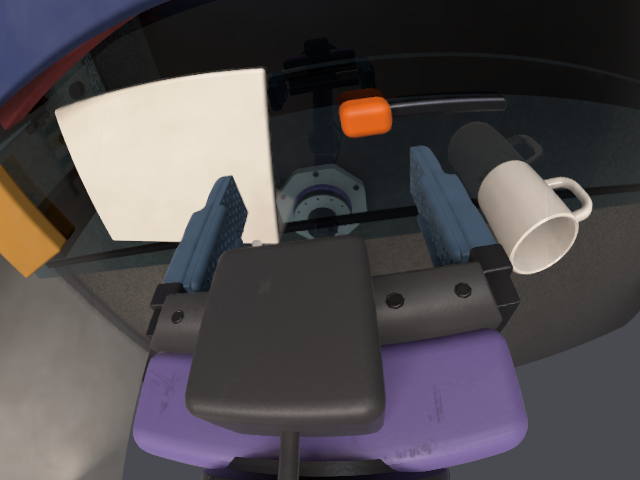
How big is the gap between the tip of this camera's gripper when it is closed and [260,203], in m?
0.127

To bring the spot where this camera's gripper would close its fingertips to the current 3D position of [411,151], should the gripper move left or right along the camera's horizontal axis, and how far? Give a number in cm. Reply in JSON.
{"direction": "right", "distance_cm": 4.5}

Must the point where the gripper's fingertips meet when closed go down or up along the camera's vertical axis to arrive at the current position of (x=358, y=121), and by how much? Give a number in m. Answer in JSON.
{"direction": "up", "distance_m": 0.052}

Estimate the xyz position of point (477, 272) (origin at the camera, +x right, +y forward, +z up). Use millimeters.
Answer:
(41, 69, -9)

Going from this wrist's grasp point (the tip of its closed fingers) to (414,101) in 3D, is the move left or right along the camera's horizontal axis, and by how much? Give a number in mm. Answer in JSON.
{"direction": "right", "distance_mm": 70}

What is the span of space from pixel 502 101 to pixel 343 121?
13.5cm

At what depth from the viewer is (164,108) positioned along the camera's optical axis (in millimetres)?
196

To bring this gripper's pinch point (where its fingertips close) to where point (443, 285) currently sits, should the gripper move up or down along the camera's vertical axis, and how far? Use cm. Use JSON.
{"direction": "down", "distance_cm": 4.4}

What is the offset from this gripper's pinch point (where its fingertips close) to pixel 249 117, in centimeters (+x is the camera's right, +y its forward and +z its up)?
(-5.6, 5.3, 6.3)

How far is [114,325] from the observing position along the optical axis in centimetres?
196.7

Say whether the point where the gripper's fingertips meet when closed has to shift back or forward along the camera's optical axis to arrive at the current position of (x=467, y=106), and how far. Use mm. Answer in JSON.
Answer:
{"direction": "forward", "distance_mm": 38}

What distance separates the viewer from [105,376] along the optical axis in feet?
5.670

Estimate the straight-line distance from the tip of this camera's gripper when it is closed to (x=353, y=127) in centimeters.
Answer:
6.7

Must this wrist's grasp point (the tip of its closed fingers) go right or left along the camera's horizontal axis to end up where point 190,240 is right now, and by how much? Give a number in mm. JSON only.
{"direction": "left", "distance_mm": 57}

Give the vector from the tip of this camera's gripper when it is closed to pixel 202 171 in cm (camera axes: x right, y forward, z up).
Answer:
(-10.7, 8.6, 2.9)

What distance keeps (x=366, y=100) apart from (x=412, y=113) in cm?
3.8

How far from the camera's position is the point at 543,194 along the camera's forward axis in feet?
0.625

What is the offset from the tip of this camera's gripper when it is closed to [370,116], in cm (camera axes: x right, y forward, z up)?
(3.4, 3.5, 5.5)

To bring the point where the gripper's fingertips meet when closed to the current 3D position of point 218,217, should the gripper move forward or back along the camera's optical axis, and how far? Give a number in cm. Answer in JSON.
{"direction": "back", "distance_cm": 2.9}
